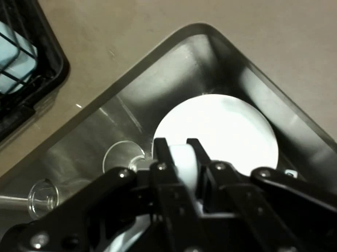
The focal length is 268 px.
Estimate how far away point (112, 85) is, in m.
0.327
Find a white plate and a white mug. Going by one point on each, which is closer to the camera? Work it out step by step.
White plate: pixel (219, 127), depth: about 39.1 cm
White mug: pixel (185, 163), depth: about 14.2 cm
Compare the depths: 14.2 < 39.1
Closer to the camera: white mug
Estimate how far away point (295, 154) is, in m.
0.307
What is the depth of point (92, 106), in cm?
34.0
